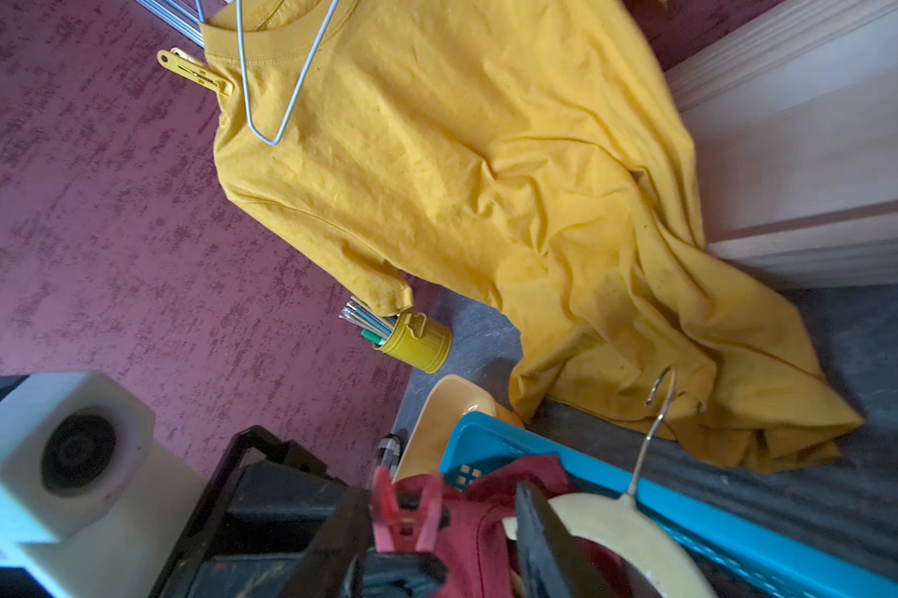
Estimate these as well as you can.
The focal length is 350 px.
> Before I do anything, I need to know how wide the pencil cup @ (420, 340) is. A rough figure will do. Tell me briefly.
11 centimetres or so.
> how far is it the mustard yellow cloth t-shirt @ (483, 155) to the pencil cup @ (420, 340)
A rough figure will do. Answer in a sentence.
My estimate is 32 centimetres.
